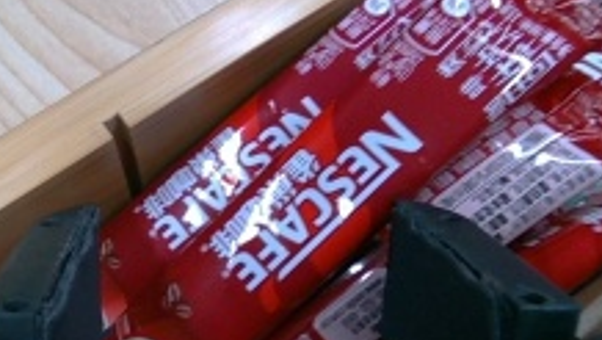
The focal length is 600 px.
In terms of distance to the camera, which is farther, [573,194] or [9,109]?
[9,109]

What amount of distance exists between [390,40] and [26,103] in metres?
0.121

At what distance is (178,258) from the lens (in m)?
0.107

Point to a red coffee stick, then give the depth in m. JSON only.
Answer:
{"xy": [274, 216], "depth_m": 0.103}

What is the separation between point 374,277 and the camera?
0.105 m

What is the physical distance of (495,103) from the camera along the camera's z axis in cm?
10.5

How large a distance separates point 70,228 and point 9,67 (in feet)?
0.378

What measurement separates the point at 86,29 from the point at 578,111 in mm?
146

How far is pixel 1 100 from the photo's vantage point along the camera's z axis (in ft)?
0.579

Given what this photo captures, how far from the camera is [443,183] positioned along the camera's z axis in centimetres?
10.6

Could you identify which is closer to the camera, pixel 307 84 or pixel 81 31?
pixel 307 84

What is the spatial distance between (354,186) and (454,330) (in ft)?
0.108

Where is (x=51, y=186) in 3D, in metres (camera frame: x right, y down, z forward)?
(-0.041, 0.003, 0.095)

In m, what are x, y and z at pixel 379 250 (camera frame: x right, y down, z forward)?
(0.013, 0.014, 0.106)

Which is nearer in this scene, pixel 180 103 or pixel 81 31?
pixel 180 103

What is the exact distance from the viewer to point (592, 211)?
0.108 meters

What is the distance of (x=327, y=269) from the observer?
0.333 ft

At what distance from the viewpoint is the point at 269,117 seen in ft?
0.364
